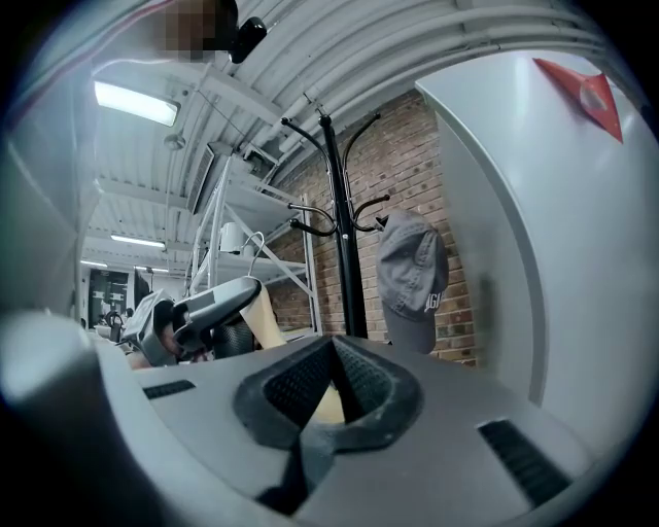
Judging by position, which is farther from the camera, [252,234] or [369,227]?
[252,234]

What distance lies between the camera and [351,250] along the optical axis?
0.37m

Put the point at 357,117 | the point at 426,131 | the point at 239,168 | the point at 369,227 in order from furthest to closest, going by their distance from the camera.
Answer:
1. the point at 239,168
2. the point at 357,117
3. the point at 426,131
4. the point at 369,227

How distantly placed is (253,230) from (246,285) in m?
1.36

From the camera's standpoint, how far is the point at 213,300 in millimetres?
131

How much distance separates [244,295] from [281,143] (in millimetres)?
1528

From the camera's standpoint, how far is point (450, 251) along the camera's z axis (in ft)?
1.99

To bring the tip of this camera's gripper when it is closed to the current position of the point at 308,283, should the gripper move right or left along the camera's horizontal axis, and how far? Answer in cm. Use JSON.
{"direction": "left", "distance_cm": 13.2}

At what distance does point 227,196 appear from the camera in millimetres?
820

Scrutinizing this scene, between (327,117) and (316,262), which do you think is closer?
(327,117)

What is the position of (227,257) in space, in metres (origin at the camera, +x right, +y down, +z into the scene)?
(-0.489, -0.008, 0.663)

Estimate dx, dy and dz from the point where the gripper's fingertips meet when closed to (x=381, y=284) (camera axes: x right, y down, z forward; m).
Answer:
(0.096, -0.010, 0.152)

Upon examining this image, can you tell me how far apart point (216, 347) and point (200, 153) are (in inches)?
88.42

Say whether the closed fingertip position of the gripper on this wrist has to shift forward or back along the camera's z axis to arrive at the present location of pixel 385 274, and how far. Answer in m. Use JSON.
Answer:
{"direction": "forward", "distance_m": 0.147}

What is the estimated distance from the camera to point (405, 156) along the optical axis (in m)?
0.78

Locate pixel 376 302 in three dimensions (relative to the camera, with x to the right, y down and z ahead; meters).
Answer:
(0.253, 0.232, 0.812)

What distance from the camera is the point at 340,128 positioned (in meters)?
1.13

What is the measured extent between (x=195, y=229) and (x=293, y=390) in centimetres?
402.7

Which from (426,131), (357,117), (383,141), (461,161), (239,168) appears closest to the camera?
(461,161)

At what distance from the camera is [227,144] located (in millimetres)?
1276

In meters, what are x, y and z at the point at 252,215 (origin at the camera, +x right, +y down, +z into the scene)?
(-0.591, -0.337, 1.100)

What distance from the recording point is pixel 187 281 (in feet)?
7.83

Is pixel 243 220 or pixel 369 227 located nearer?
pixel 369 227

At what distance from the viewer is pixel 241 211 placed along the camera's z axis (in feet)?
3.34

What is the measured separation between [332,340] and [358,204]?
0.96 meters

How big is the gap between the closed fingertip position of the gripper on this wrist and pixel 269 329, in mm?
73

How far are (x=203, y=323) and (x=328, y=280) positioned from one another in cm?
92.1
